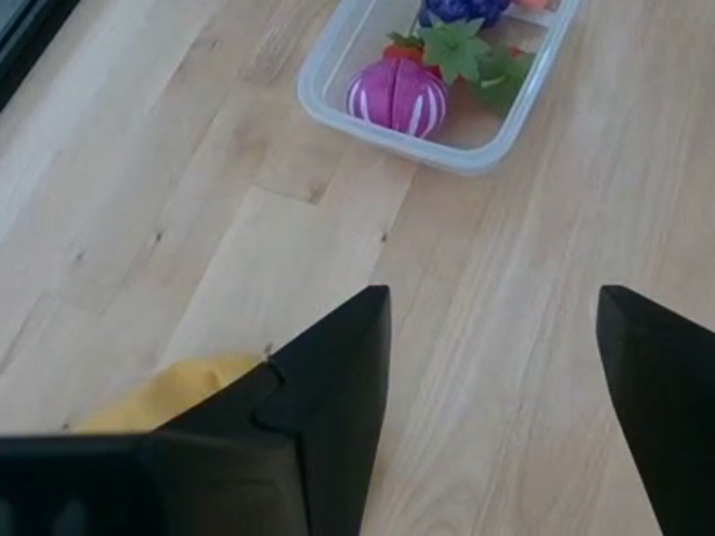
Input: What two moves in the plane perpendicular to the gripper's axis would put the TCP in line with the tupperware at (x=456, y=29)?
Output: 0.5 centimeters left; 4.1 centimeters up
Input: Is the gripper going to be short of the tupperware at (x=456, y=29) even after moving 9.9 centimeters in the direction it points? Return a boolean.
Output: true
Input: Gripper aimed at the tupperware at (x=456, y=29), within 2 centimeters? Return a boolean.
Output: false
